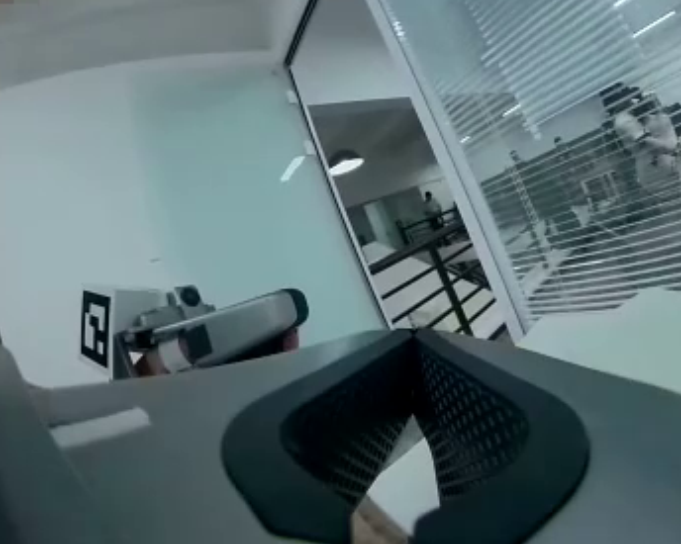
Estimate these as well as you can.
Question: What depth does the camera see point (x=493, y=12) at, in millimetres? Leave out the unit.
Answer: 445

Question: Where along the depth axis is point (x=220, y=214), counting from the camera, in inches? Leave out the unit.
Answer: 54.8

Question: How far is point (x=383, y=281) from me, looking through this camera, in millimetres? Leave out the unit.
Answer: 1981

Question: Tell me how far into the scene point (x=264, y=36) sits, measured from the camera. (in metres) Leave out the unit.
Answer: 1.554

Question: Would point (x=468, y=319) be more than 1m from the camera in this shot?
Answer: yep

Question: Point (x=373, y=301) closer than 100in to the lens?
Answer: yep

